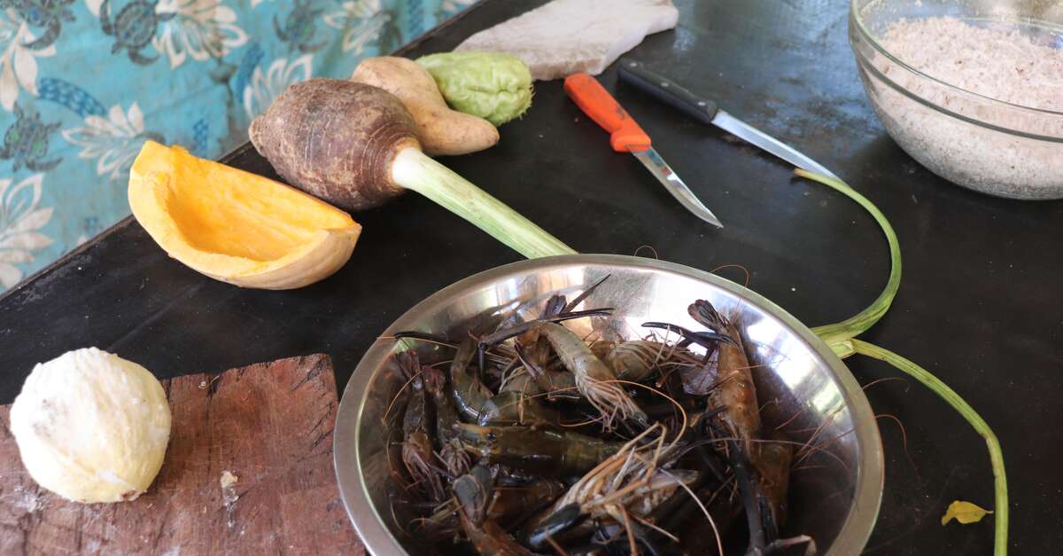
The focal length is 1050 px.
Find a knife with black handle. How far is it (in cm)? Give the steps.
Pixel: (709, 113)
Endpoints: (620, 66), (836, 176)
Span in the image = √((836 - 620)² + (176 - 66)²) = 242 px
Physical span ≈ 22.7 cm
Distance = focal length × physical span / span in the image = 1050 × 22.7 / 242 = 98.5 cm
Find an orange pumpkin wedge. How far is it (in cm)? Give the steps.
Pixel: (237, 222)
Endpoints: (131, 184), (345, 260)
Span in the image = √((345 - 131)² + (260 - 184)²) = 227 px
Physical span ≈ 17.8 cm
Distance = focal length × physical span / span in the image = 1050 × 17.8 / 227 = 82.3 cm
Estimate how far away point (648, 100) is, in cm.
101.6
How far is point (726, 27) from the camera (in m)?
1.146
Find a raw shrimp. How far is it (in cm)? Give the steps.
Pixel: (536, 450)
Endpoints: (459, 437), (615, 451)
Span in the image = √((615 - 459)² + (451 - 437)²) = 157 px
Physical span ≈ 9.1 cm
Distance = focal length × physical span / span in the image = 1050 × 9.1 / 157 = 60.9 cm
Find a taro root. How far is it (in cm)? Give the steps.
Pixel: (374, 159)
Endpoints: (269, 107), (572, 252)
Span in the image = √((572 - 269)² + (252 - 107)²) = 336 px
Physical span ≈ 26.9 cm
Distance = focal length × physical span / span in the image = 1050 × 26.9 / 336 = 84.1 cm
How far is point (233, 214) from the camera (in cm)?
84.3
